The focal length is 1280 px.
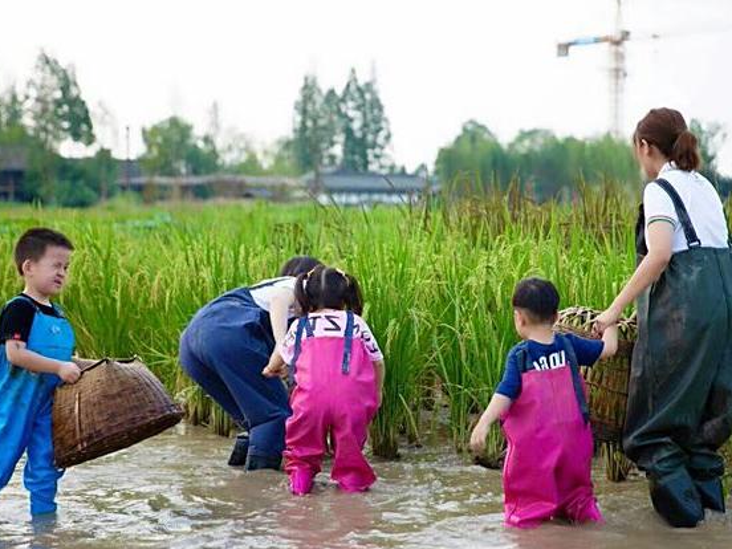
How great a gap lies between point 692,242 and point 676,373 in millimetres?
523

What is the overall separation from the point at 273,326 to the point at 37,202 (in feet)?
20.1

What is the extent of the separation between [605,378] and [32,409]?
2.43 m

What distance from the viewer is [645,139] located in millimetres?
5224

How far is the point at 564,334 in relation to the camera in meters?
5.14

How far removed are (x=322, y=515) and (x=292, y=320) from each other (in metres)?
1.19

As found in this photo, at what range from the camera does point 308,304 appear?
6.09 metres

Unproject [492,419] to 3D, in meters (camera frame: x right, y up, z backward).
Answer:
(0.49, -0.57, -4.99)

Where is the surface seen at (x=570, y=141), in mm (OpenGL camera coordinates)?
(7672, 4991, -47648)

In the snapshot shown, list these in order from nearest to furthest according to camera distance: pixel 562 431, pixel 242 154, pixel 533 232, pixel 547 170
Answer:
1. pixel 562 431
2. pixel 533 232
3. pixel 547 170
4. pixel 242 154

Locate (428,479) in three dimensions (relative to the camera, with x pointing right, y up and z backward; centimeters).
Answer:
(31, -101, -635)

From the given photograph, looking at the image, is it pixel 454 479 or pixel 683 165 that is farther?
pixel 454 479

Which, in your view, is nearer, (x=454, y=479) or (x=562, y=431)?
(x=562, y=431)

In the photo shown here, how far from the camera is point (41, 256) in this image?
17.7ft

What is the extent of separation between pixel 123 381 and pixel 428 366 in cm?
212

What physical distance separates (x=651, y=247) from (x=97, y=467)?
10.8ft

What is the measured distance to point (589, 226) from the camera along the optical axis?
892 cm

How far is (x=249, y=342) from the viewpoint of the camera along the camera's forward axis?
21.6ft

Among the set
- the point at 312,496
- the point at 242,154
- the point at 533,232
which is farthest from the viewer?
the point at 242,154

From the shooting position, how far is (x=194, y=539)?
5.19m

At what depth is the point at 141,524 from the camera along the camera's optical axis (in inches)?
215

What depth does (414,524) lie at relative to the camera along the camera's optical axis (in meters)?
5.40

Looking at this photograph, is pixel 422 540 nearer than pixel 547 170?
Yes
